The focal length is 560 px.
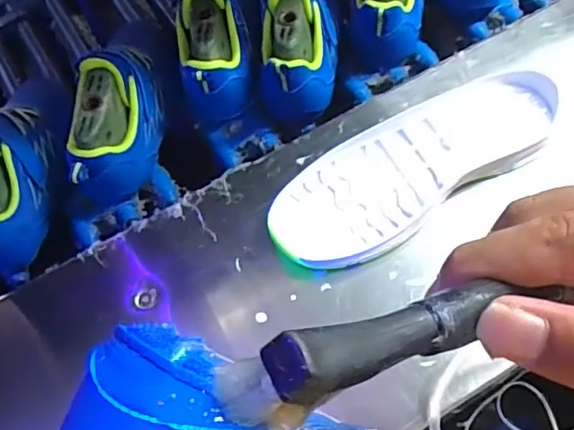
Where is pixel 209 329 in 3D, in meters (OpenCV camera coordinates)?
(-0.054, 0.080, 0.385)

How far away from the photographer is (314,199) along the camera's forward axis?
0.422 m

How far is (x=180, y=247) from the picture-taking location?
0.423 meters

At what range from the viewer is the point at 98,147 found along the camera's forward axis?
43.9 centimetres

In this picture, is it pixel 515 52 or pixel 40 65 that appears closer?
pixel 515 52

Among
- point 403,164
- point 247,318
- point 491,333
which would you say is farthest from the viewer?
point 403,164

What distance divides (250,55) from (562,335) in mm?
417

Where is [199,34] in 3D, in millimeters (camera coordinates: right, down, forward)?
(-71, -145, 465)

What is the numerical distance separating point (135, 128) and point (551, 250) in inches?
14.97

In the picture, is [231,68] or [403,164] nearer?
[403,164]

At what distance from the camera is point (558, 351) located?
5.53 inches

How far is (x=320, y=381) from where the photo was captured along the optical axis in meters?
0.112

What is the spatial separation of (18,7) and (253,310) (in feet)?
1.506

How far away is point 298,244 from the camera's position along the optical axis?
39.7 centimetres

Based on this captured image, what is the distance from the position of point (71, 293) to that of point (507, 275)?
13.38 inches

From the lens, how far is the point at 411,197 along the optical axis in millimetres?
410

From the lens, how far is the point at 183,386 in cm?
12.2

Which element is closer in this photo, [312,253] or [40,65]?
[312,253]

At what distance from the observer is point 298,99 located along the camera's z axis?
1.656ft

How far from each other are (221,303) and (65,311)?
11.6cm

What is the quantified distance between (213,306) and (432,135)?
0.695 feet

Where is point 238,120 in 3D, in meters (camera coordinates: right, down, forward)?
(-0.044, -0.086, 0.520)

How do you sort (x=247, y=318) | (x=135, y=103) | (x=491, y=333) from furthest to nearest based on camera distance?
(x=135, y=103)
(x=247, y=318)
(x=491, y=333)
